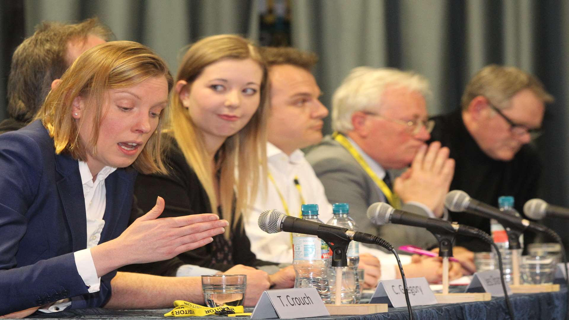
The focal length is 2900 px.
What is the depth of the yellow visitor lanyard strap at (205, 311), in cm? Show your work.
Edge pixels: (165, 313), (251, 313)
Real span parallel to the image plane ≈ 15.5 cm
Apparent span = 251 - 165 = 86 px
Distance = focal length × real span / apparent span = 2900 × 15.5 / 86 = 522.7 cm
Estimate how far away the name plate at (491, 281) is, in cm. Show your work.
Edge pixels: (467, 285), (512, 293)
Real span parallel to the image plane ≈ 8.8 cm
Apparent span = √((512 - 467)² + (293 - 285)²) = 46 px
Distance = focal length × real span / apparent span = 2900 × 8.8 / 46 = 554.8 cm
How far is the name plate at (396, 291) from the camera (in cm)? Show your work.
Edge pixels: (369, 301), (435, 296)
Real span parallel to the image plane ≈ 12.4 cm
Apparent span = √((435 - 369)² + (301 - 296)²) = 66 px
Distance = focal length × real span / apparent span = 2900 × 12.4 / 66 = 544.8 cm
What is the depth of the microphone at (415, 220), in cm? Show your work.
Edge pixels: (366, 214), (481, 230)
Real span parallel to the image plane ≈ 22.2 cm
Apparent span = √((481 - 366)² + (230 - 214)²) = 116 px
Distance = focal length × real span / apparent span = 2900 × 22.2 / 116 = 555.0 cm
